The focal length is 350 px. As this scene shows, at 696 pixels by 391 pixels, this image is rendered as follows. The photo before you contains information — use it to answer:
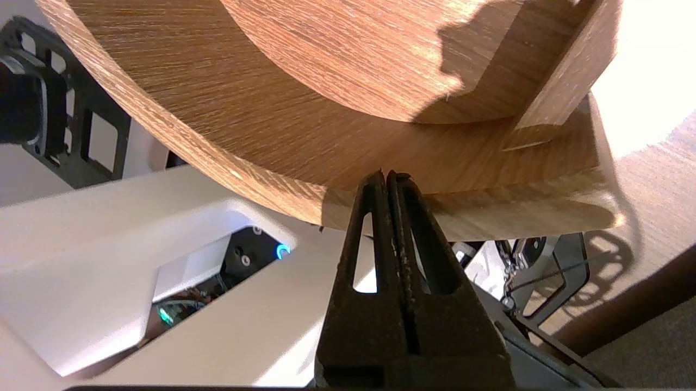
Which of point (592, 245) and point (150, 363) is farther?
point (592, 245)

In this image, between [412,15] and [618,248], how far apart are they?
2.253 feet

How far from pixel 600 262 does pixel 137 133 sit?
2.591 ft

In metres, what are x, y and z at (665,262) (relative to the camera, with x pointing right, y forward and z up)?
(0.568, 0.612, -0.116)

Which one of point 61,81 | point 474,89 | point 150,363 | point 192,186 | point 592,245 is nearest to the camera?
point 150,363

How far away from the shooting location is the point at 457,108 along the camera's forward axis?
0.640ft

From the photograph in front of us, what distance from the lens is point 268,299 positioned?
19.0 centimetres

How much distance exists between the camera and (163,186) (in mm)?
240

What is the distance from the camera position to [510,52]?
17.0cm

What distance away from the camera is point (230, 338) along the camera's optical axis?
0.521ft

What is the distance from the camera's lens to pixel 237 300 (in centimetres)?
18.1

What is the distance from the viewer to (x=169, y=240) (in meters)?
0.227

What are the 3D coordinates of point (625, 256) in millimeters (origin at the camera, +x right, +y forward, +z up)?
(519, 642, -111)

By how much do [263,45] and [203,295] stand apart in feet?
0.847

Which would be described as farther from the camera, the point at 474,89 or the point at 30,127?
the point at 30,127

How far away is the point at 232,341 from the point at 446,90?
16.9 cm

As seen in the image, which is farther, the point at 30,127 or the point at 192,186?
the point at 30,127

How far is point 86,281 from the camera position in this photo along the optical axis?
0.602 feet

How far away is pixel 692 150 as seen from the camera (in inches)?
21.16

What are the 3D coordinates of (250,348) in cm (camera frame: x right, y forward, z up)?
(-4.3, 15.8, -6.9)

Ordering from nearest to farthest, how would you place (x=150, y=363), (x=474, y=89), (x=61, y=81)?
(x=150, y=363) < (x=474, y=89) < (x=61, y=81)

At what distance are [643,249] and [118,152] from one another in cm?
82.8

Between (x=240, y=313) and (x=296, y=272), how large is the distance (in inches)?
1.97
